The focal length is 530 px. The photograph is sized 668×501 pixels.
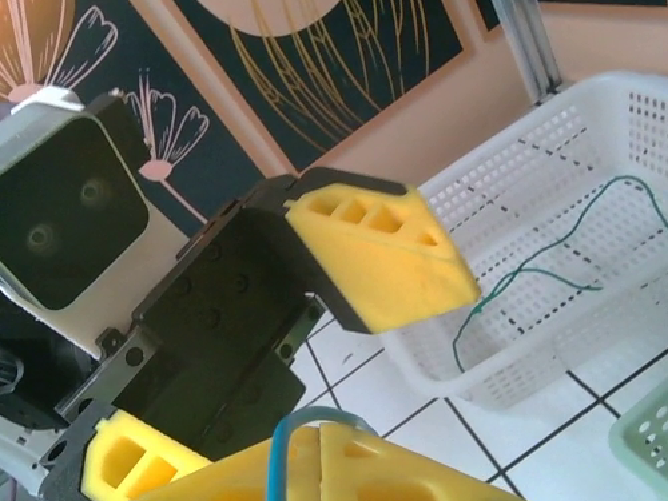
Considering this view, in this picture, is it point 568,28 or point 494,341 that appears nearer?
point 494,341

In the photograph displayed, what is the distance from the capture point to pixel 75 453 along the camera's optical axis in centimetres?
12.4

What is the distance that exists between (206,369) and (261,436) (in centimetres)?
3.2

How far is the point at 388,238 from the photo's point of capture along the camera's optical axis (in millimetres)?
151

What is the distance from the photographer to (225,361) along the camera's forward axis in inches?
6.94

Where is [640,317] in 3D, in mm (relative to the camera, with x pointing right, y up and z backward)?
(253, -55, -444)

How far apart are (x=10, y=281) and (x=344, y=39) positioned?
0.676 meters

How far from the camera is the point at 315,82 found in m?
0.745

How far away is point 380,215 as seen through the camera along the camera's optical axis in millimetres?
158

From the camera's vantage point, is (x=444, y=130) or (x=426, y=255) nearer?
(x=426, y=255)

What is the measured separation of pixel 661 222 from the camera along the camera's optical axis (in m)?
0.525

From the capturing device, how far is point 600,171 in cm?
61.0

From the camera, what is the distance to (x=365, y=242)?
0.156 m

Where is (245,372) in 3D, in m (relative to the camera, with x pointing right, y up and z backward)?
(-0.031, -0.042, -0.182)

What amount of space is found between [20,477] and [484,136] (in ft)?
2.533

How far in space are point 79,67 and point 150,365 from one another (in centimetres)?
60.7

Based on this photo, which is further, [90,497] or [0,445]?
[0,445]

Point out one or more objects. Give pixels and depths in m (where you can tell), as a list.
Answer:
- green cable [572,234]
- blue cable [281,481]
- white basket [631,160]: 0.585 m
